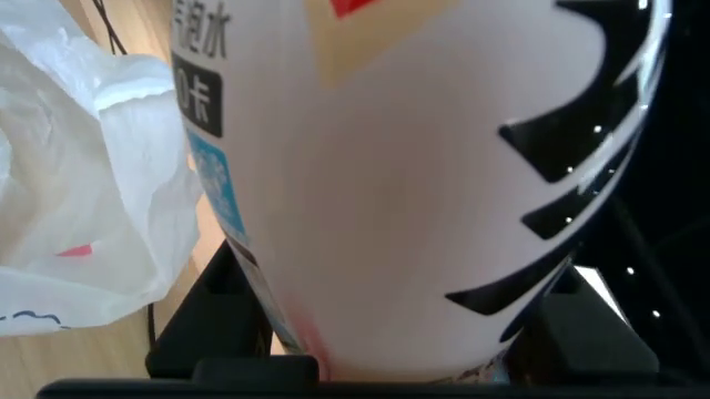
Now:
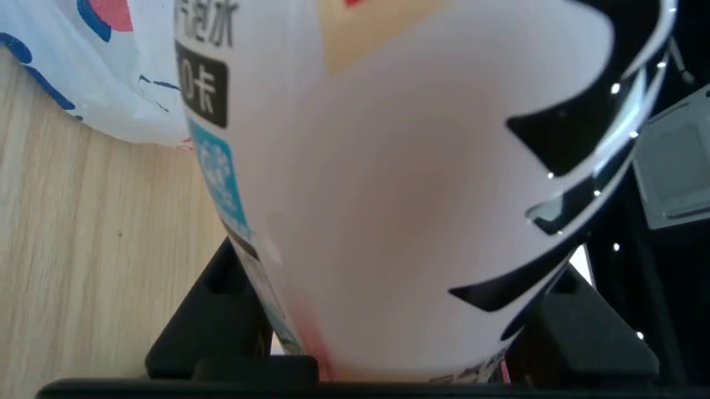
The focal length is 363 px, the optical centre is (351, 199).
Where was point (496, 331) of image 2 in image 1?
on the gripper
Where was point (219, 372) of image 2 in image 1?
on the gripper
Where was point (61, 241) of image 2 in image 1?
out of view
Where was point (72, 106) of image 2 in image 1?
out of view
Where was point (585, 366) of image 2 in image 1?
on the gripper
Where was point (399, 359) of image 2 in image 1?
moved
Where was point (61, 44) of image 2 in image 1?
out of view
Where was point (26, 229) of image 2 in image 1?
out of view
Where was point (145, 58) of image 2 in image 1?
out of view
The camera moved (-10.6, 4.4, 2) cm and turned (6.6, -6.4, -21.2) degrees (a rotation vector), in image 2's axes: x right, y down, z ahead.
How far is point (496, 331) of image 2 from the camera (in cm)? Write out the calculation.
Same point in image 1: it moves with the camera, so can't triangulate
Depth by eye ≈ 6.7 cm
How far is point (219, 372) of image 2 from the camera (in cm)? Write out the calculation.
Same point in image 1: it moves with the camera, so can't triangulate
Depth by eye ≈ 6.2 cm
